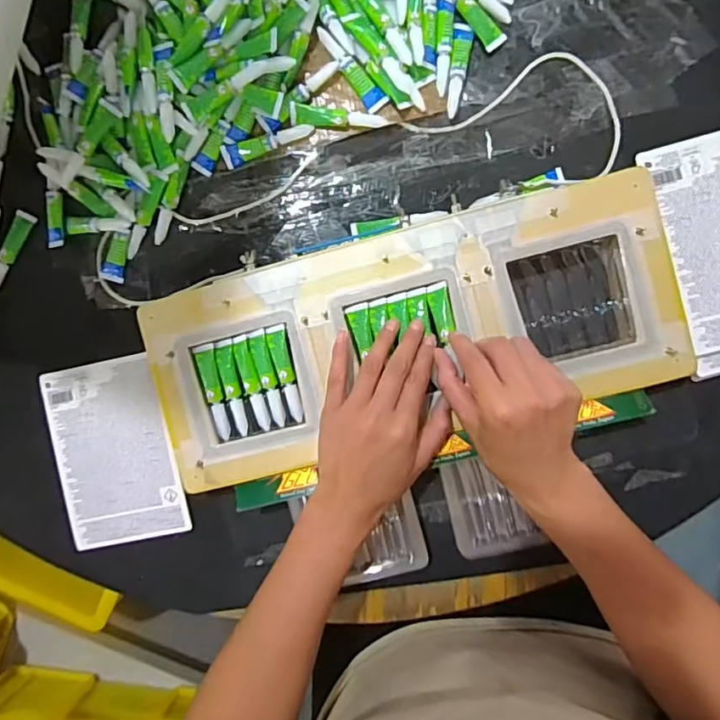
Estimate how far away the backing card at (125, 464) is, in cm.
50.2
